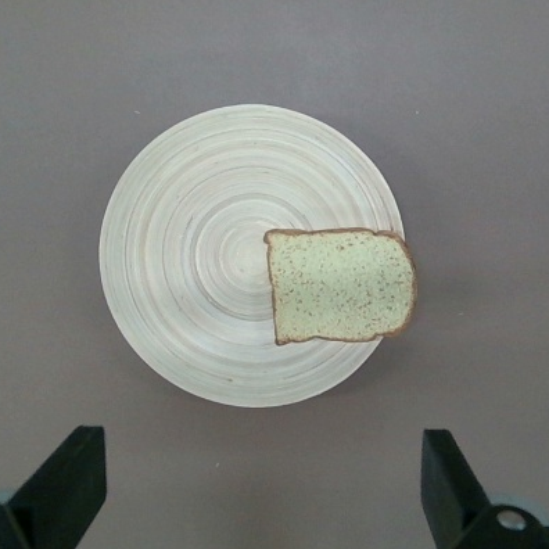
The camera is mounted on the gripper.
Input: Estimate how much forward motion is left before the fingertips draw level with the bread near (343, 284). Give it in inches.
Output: 14.0
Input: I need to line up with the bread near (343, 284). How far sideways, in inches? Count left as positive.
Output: -2.0
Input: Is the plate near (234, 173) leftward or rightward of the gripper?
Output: left
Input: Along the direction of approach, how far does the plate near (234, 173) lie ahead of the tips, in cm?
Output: 38.0
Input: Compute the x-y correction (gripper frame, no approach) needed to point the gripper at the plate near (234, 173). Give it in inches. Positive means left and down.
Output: (2.1, -3.6)
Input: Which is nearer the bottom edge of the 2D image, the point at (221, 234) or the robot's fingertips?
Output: the robot's fingertips
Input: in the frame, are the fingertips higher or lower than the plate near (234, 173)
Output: lower
